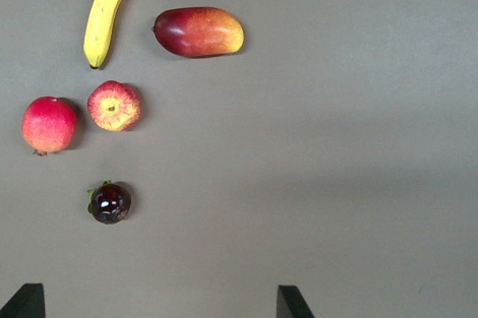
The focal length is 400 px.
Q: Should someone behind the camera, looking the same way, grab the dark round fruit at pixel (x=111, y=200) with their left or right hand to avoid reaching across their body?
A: Left
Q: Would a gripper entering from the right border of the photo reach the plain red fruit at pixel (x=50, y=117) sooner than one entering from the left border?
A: No
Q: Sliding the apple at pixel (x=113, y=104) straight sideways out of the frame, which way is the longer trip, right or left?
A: Right
